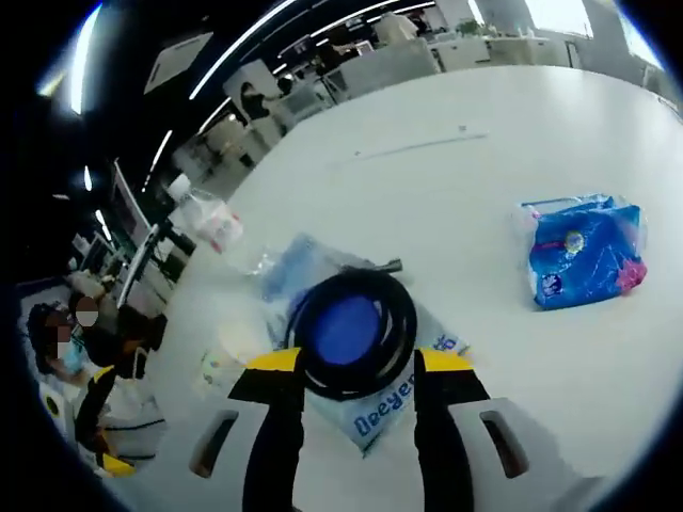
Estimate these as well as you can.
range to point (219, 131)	3.74 m
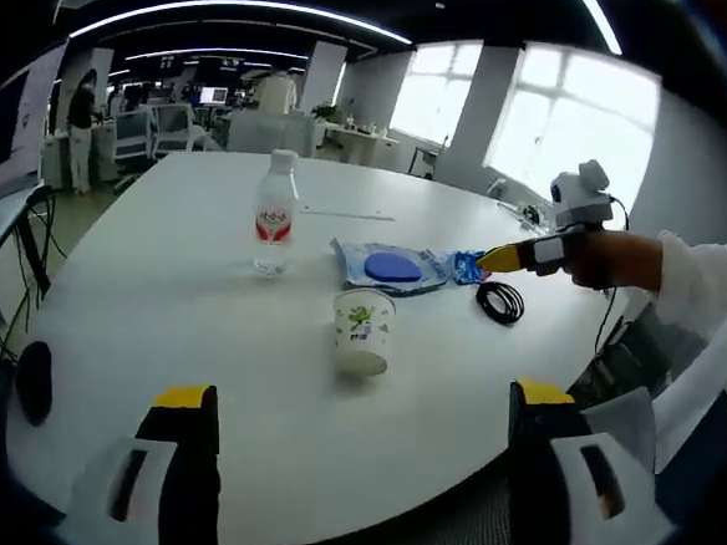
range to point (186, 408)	0.07 m
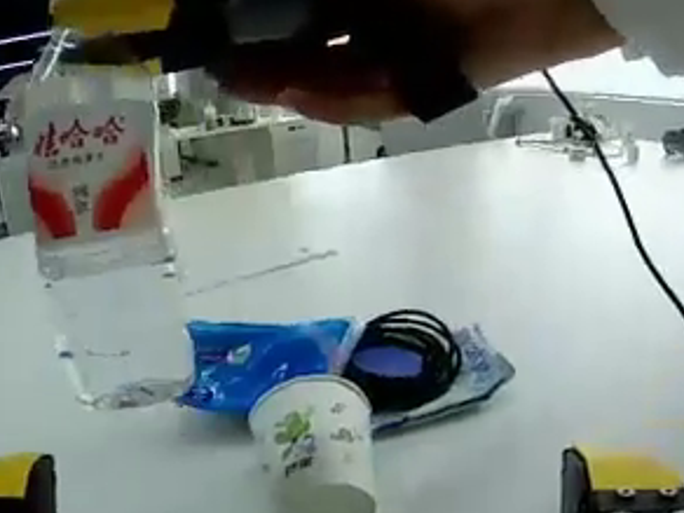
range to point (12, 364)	0.42 m
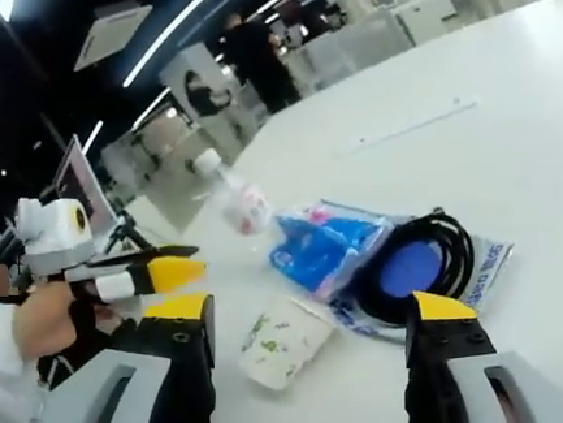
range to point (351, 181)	0.43 m
